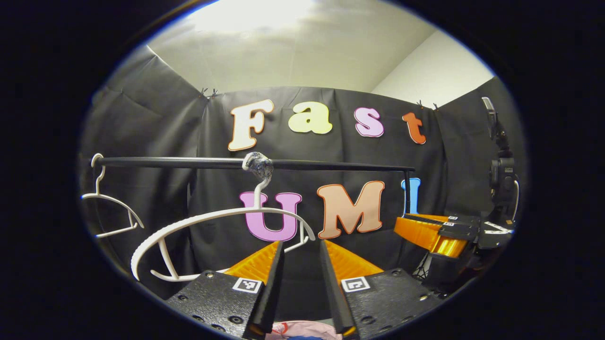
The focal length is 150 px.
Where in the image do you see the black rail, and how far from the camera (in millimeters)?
(331, 165), 289 millimeters

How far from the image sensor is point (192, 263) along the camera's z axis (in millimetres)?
536

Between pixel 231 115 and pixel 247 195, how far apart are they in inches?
23.68

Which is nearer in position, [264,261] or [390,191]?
[264,261]

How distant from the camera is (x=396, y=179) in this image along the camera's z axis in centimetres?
71.9

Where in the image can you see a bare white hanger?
(222, 218)

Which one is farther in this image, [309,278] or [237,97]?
[237,97]

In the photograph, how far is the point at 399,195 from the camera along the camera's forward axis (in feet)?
2.241

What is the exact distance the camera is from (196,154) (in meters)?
0.740

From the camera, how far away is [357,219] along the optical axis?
641 millimetres

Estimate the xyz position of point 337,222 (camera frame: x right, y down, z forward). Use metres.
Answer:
(0.162, 0.263, 0.651)

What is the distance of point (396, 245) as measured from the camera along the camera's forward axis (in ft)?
1.804

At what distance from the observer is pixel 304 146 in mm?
749

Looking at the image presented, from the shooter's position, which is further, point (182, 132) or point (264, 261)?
point (182, 132)

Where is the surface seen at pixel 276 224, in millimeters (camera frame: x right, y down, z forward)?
(-119, 278, 660)

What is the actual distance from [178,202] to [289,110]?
2.826 feet

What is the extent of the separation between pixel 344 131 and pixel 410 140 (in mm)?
475

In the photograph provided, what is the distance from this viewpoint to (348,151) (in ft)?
2.444
